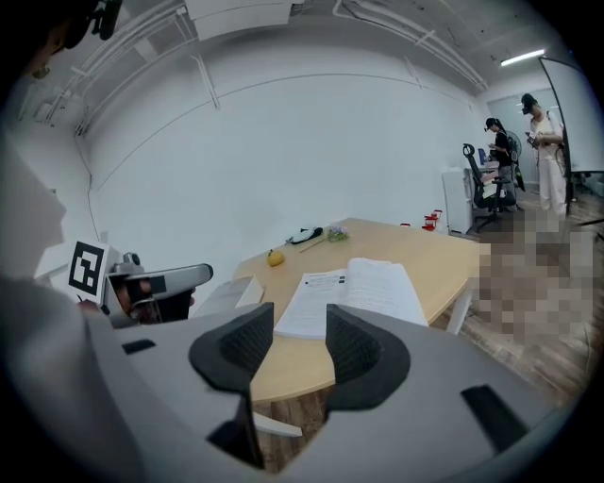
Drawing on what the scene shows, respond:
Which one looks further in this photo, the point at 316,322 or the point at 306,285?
the point at 306,285

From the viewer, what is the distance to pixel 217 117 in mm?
852

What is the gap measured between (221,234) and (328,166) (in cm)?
103.3

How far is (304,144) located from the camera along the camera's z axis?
1.033m

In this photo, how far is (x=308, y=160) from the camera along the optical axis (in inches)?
41.92

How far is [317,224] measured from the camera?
1179mm

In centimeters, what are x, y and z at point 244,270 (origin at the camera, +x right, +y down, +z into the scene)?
(-38.1, 22.1, 90.1)

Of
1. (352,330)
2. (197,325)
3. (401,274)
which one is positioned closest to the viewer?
(197,325)

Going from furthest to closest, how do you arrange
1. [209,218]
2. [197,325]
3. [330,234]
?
1. [209,218]
2. [330,234]
3. [197,325]

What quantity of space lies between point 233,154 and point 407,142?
1.766 metres

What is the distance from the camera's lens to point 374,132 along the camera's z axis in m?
1.115

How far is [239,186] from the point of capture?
39.53 inches

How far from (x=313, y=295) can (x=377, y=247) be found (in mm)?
353

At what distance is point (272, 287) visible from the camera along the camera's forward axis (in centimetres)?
57.9

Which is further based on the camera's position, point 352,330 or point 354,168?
point 354,168

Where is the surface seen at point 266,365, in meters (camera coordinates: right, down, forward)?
(-0.079, 0.288, 0.250)

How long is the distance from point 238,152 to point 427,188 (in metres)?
2.073

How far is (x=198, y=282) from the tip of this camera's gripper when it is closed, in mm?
134

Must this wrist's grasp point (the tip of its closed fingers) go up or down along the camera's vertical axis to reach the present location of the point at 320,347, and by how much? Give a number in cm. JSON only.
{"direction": "down", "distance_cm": 18.5}

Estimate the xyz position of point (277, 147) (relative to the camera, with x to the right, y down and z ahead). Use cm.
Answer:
(-18.8, -70.3, 100.2)

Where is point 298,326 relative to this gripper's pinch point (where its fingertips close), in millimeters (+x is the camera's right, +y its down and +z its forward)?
(-1, 171, 215)

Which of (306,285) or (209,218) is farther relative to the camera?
(209,218)

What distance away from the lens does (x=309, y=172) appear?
3.557 feet

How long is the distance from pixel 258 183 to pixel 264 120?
1.760ft

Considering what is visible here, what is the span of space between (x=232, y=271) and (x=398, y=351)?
4.119 ft

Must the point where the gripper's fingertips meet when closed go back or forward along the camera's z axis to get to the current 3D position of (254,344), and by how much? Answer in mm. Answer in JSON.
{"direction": "back", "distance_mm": 35}

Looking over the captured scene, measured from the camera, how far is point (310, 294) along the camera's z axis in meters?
0.426
